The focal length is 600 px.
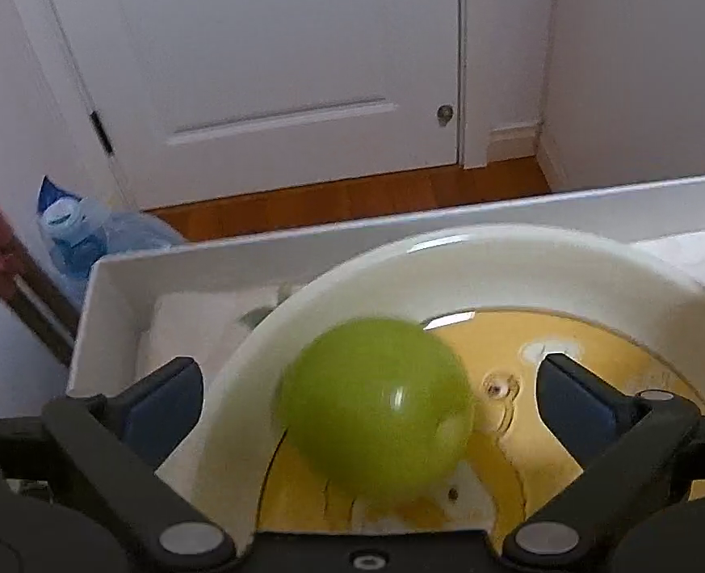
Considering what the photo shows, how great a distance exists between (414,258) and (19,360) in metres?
0.912

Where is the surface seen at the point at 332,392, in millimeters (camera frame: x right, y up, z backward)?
(-5, -28, -161)

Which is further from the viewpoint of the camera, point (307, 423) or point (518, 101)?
point (518, 101)

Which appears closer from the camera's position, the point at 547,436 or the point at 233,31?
the point at 547,436

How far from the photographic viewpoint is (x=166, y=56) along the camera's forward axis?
107.4 cm

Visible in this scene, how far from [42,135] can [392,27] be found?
718mm

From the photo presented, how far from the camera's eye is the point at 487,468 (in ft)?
0.632

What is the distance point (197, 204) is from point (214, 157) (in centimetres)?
15.1

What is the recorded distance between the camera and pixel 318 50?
110.9 cm

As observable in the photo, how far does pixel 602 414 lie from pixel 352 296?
0.368ft

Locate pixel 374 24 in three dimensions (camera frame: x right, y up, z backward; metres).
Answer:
(0.040, 0.496, -1.073)

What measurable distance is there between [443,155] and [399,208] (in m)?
0.168

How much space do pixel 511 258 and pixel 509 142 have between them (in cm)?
121.4

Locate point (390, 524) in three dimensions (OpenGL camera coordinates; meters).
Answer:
(0.012, -0.077, -0.185)

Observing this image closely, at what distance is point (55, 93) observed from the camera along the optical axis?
1082 mm

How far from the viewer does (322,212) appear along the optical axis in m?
1.343

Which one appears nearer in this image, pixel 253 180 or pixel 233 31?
pixel 233 31

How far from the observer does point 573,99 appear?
1.094 metres

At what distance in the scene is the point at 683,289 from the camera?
19.4cm

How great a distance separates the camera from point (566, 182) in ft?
3.990

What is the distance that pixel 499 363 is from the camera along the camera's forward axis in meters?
0.216

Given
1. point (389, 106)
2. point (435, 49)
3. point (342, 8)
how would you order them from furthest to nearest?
point (389, 106) > point (435, 49) > point (342, 8)

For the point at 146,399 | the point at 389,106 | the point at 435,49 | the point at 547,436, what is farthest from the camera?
the point at 389,106
